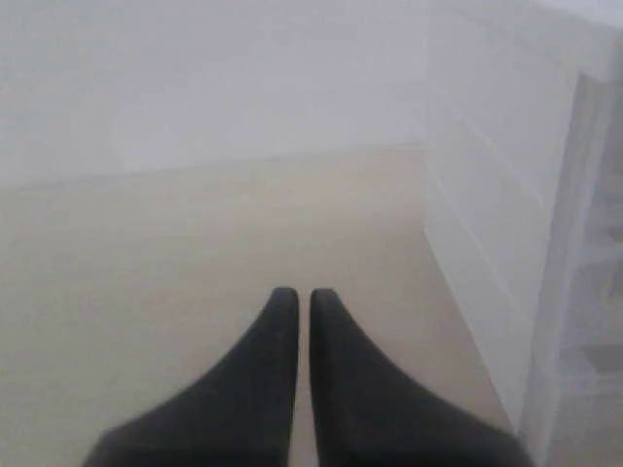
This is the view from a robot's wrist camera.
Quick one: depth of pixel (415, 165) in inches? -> Roughly 24.6 inches.
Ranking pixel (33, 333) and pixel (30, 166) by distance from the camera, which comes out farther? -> Pixel (30, 166).
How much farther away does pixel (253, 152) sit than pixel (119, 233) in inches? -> Pixel (253, 152) sits 5.0 inches further back.
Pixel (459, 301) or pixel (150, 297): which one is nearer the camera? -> It's pixel (459, 301).
